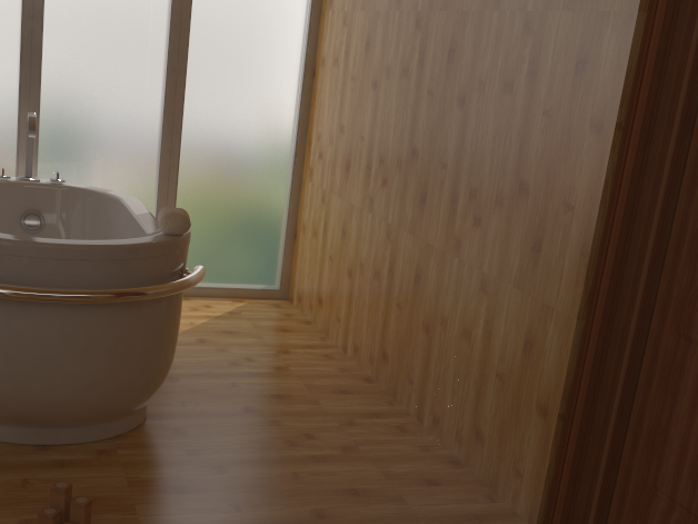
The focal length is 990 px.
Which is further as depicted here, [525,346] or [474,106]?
[474,106]

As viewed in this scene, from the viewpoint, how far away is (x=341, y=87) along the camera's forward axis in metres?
4.67

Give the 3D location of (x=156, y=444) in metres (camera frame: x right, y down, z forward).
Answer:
(-0.64, 0.60, 3.19)

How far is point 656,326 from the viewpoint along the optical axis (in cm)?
274

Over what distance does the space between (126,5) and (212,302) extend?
4.94 ft

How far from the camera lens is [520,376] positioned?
3.08 metres

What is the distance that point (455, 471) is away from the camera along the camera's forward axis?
3.31m

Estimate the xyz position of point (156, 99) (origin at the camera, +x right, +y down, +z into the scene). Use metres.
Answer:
(-0.95, -0.80, 4.86)

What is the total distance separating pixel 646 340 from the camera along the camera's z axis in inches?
109

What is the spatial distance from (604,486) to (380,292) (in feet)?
4.93

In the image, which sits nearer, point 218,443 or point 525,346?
point 525,346

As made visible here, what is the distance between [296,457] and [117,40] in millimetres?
2456

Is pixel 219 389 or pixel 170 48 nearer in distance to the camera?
pixel 219 389

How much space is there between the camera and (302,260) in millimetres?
5092

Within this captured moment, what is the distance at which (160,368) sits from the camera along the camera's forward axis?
3.16 metres

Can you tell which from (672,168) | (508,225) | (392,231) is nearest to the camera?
(672,168)

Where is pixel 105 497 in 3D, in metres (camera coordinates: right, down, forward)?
(-0.70, 0.68, 2.77)

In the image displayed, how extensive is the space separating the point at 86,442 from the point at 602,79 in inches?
75.4

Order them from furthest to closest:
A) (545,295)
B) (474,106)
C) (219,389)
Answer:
(219,389), (474,106), (545,295)

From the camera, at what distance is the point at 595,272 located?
2795 millimetres

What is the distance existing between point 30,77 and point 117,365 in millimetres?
2143

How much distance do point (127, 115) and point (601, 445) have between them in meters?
2.95

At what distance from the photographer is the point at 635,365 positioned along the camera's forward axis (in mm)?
2788
